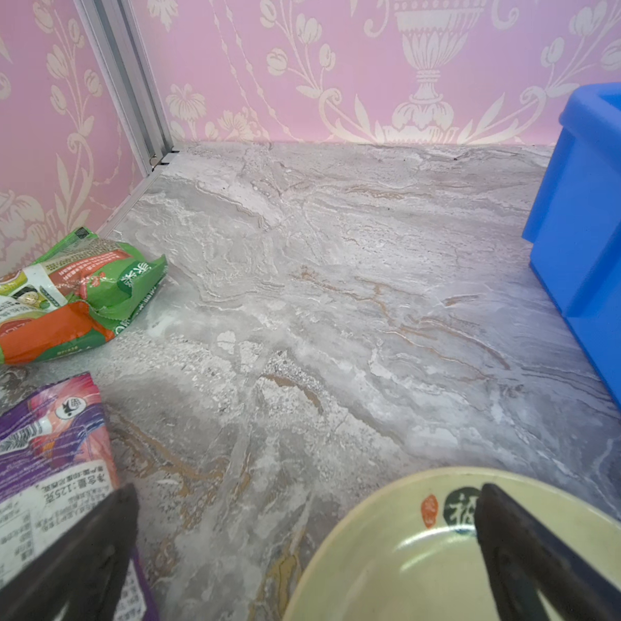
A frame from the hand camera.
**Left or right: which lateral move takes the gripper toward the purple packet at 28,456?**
Left

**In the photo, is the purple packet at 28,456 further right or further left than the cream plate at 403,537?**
Left

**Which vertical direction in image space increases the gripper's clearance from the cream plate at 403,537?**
Up

